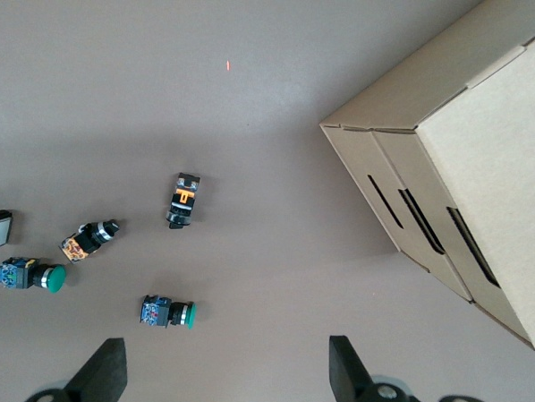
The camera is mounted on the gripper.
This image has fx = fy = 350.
left/right shift for the green-capped push buttons at (167, 312) = 0.108 m to the left
